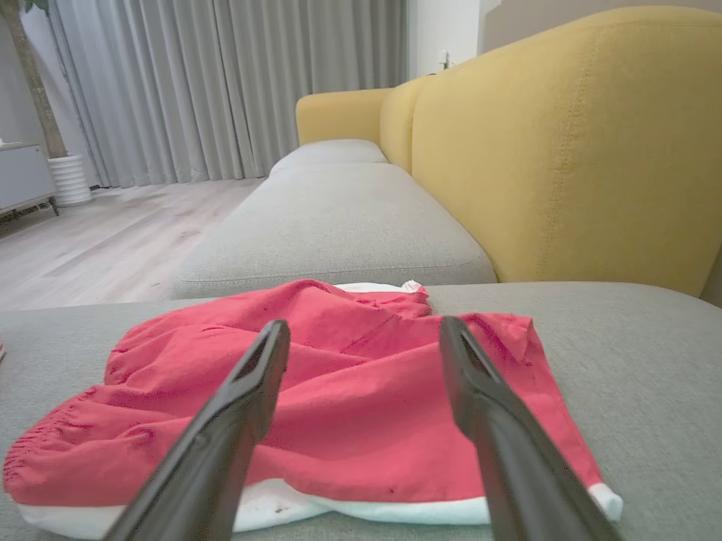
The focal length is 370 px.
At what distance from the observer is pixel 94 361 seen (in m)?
0.306

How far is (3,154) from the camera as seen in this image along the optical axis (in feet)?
7.044

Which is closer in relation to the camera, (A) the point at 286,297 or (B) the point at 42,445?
(B) the point at 42,445

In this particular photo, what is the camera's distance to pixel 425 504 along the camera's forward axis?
17.2 cm

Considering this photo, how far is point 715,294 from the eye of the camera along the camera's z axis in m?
0.564

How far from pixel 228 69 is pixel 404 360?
3681 mm

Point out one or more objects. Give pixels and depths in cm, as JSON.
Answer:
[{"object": "yellow backrest", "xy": [584, 143], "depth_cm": 48.7}, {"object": "pale wooden floor", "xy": [104, 248], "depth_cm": 184.2}]

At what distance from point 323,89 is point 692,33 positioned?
3.258 metres

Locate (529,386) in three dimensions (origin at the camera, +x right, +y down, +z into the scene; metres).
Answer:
(0.110, 0.075, 0.236)

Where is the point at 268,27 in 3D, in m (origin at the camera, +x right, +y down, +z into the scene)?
(-0.757, -1.980, 3.157)

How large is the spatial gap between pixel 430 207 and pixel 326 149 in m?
1.396

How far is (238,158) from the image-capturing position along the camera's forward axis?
3.526 m

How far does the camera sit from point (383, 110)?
250.2 centimetres

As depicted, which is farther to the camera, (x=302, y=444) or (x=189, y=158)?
(x=189, y=158)

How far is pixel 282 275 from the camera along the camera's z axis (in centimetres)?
58.9

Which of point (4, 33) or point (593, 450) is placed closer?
point (593, 450)

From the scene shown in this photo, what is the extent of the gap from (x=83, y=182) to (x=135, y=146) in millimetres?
709

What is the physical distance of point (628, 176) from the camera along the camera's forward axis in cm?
49.2
